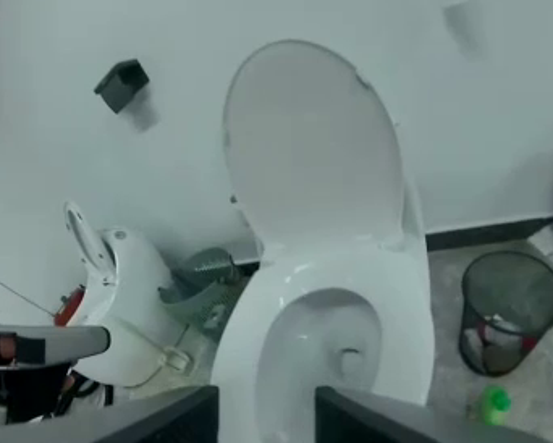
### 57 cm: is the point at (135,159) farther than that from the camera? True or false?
True

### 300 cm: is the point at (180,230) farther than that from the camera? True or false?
False

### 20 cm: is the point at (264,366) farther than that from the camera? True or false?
True

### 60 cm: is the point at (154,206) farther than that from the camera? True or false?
True

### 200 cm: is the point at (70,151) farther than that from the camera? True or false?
False

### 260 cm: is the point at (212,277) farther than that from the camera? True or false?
False

